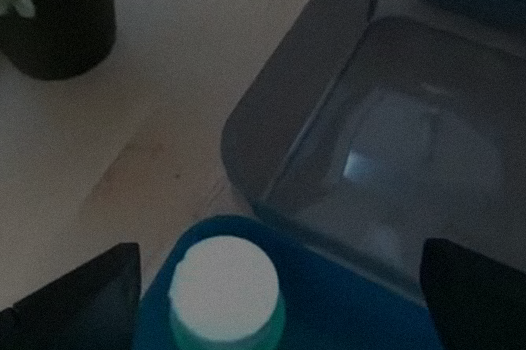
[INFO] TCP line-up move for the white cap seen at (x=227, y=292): Left by 0.4 in, down by 0.6 in
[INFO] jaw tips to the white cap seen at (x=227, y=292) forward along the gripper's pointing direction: 0.4 in
